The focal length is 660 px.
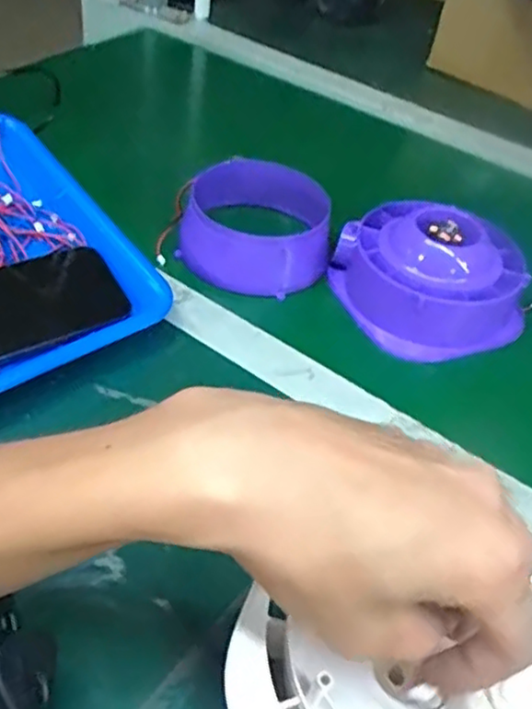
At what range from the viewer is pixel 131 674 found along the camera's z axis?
0.309 metres

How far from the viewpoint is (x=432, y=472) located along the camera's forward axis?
20.7 cm

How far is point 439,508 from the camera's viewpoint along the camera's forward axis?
0.197 metres

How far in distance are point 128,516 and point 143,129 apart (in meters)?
0.870

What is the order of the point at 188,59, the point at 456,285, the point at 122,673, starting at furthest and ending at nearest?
the point at 188,59 > the point at 456,285 > the point at 122,673

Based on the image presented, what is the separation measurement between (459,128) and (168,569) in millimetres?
621

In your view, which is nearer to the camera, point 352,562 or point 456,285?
point 352,562

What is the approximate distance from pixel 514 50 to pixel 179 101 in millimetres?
455

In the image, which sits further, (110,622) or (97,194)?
(97,194)

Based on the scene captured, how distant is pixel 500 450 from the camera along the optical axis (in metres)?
0.803

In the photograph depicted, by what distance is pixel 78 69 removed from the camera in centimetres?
82.0

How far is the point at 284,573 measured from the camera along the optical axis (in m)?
0.190

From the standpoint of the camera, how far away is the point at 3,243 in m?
0.466

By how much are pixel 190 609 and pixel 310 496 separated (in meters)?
0.180

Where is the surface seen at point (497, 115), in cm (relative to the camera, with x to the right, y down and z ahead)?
(29.4, -30.5, 84.9)

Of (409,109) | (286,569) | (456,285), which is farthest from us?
(409,109)

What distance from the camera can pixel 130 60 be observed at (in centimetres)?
86.8

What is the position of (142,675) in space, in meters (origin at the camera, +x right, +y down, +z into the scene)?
(-0.058, 0.149, 0.310)

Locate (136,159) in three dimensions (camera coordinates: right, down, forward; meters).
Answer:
(-0.200, -0.301, 1.000)

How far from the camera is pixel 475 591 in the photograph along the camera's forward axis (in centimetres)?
20.0

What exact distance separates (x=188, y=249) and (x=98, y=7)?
0.568 metres

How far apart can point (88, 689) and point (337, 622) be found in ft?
0.526
